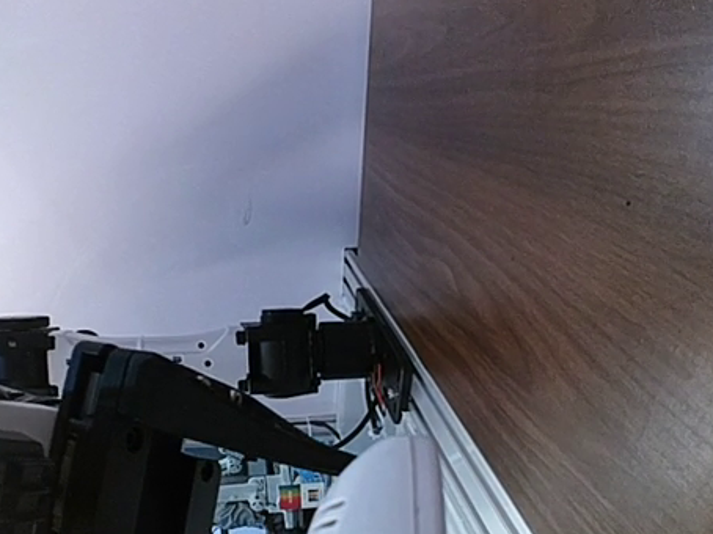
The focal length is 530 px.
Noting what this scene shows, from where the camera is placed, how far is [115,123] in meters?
0.623

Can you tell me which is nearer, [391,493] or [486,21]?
[391,493]

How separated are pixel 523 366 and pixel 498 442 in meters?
0.058

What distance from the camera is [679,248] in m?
0.170

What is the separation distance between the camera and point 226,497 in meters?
1.344

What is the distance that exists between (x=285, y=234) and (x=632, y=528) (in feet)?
1.926

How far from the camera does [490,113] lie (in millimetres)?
317

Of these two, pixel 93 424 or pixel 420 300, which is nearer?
pixel 93 424

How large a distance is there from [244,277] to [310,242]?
0.103 m

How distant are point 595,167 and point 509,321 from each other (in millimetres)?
114

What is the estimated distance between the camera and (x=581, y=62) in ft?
0.728

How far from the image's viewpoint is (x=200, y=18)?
59.8cm

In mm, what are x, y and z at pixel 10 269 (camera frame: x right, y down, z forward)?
(-500, -3, 659)

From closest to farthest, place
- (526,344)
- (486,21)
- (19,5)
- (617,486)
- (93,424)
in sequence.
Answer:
(93,424)
(617,486)
(526,344)
(486,21)
(19,5)

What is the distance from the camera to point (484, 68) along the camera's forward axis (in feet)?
1.058

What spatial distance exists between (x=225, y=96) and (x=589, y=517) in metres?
0.601

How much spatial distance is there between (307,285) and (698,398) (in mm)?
614

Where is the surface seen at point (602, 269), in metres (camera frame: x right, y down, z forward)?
(0.107, 0.000, 0.216)

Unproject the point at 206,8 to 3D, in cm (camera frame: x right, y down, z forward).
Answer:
(-18.5, -32.4, 59.5)

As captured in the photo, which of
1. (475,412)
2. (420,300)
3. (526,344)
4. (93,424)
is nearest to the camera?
(93,424)

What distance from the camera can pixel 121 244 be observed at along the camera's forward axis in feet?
2.226

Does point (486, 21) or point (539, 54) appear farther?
point (486, 21)

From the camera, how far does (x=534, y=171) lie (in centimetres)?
27.1
